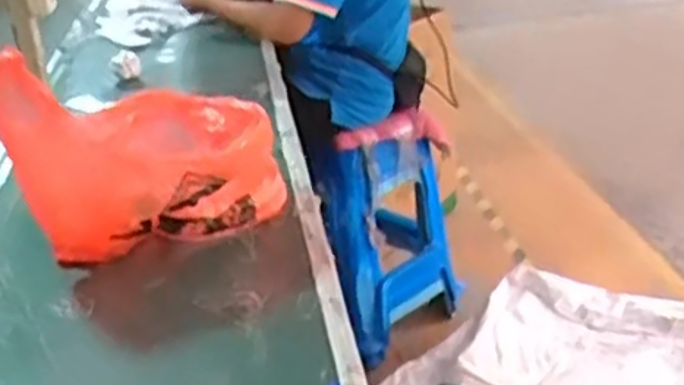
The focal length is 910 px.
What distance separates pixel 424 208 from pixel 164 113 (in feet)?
3.38

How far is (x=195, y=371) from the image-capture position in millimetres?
742

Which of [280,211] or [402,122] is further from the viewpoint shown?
[402,122]

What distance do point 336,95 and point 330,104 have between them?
2.6cm

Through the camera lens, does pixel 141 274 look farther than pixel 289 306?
Yes

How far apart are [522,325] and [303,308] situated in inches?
41.67

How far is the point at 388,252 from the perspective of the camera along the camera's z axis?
7.495 ft

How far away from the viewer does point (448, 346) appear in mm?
1632

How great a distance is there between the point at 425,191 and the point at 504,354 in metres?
0.41

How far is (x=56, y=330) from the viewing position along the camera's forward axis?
32.07 inches

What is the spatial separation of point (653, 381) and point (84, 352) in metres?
1.16

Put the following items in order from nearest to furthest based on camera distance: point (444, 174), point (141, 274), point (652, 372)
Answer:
point (141, 274) → point (652, 372) → point (444, 174)

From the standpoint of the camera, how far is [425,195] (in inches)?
77.07

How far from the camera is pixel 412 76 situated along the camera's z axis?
74.07 inches

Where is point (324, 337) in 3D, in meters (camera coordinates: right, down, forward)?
(-0.015, 0.121, 0.762)

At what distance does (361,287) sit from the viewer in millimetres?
1833

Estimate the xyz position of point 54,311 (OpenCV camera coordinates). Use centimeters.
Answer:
(-26.2, 10.8, 83.6)

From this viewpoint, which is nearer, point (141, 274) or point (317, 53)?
point (141, 274)

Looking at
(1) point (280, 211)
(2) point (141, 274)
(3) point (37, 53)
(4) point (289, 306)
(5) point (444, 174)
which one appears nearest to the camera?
(4) point (289, 306)

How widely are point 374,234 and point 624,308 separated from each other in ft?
1.84

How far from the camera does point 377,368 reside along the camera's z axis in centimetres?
189.2

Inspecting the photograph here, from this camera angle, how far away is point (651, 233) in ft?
7.82

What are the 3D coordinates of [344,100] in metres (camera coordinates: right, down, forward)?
(0.006, -0.180, 1.769)
